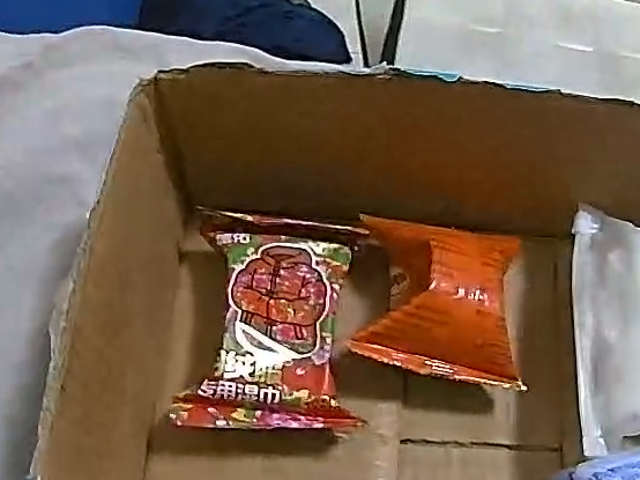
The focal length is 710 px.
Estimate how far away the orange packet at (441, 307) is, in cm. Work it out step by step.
Real size ~ 6.7 cm
Edges: (432, 377), (453, 229)
Size in pixels = sqrt((453 - 432)**2 + (377 - 229)**2) = 149 px
Depth = focal length * real size / size in pixels = 710 * 6.7 / 149 = 31.9 cm
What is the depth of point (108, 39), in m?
0.41
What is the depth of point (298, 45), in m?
0.79
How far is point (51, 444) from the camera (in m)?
0.22
